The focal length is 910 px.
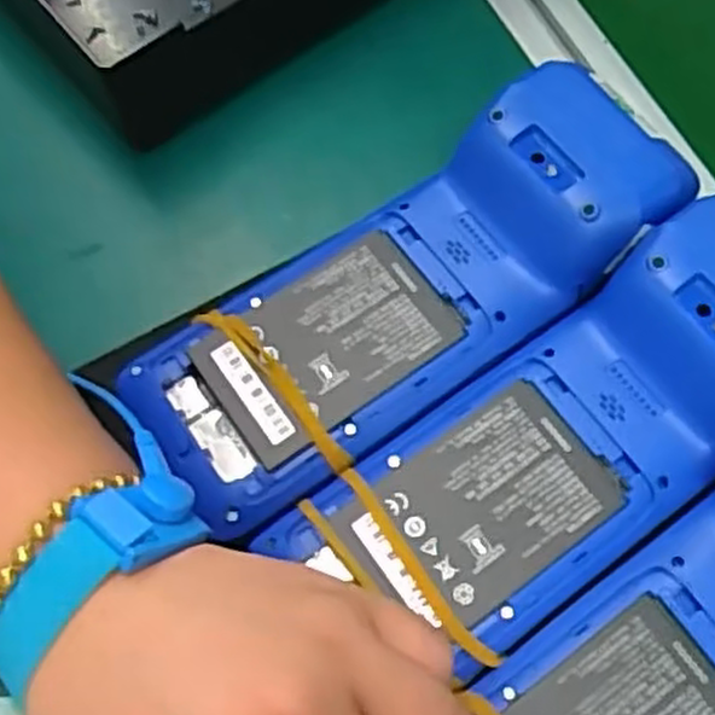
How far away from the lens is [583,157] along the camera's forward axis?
33.3 cm

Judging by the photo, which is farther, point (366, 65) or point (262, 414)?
point (366, 65)

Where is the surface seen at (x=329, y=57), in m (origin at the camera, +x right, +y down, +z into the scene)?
(-0.013, -0.148, 0.445)

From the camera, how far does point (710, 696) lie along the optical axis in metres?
0.284

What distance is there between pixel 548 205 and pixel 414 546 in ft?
0.444

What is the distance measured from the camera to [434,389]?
339 mm

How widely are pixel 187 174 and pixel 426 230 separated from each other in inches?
4.90

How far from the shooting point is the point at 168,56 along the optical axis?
384 millimetres

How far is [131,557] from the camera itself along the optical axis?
0.257 meters

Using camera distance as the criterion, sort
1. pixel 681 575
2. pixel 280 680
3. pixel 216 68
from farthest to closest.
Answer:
pixel 216 68 → pixel 681 575 → pixel 280 680

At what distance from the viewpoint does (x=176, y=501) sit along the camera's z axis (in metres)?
0.276

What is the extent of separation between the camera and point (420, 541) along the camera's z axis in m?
0.311

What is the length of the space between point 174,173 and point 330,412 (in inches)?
6.07

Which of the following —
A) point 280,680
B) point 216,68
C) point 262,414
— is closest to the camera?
point 280,680

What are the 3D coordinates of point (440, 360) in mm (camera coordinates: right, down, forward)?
(31, 1, 340)

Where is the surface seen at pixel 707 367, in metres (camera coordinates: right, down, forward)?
(0.122, 0.004, 0.309)

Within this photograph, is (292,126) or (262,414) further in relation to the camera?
(292,126)

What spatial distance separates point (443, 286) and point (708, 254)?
0.099 metres

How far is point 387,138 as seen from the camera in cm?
42.8

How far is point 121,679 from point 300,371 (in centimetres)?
13.1

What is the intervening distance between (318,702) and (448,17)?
1.136 feet

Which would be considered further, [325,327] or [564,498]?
[325,327]

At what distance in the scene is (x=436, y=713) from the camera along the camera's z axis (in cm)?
24.4
